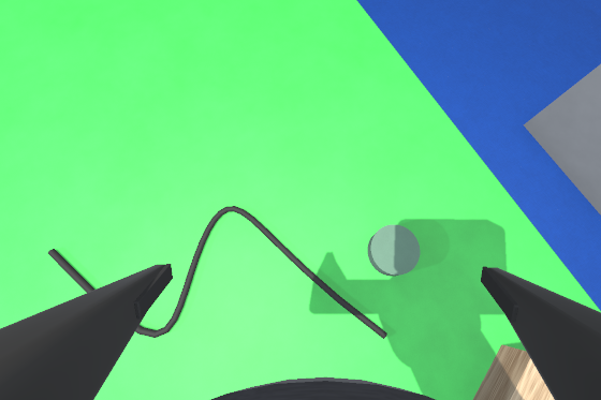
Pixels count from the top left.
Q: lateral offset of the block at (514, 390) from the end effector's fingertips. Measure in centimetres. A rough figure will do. Estimate: 15cm right.
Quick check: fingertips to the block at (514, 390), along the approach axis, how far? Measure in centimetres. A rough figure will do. Roughly 11cm ahead of the tips.
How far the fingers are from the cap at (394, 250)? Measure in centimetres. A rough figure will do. That's about 23cm.
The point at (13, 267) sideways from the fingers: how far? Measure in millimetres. 300mm left, roughly.
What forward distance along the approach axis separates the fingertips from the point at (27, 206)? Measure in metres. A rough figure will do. The point at (27, 206) is 0.22m ahead.
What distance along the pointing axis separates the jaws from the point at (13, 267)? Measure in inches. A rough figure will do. Close to 7in.
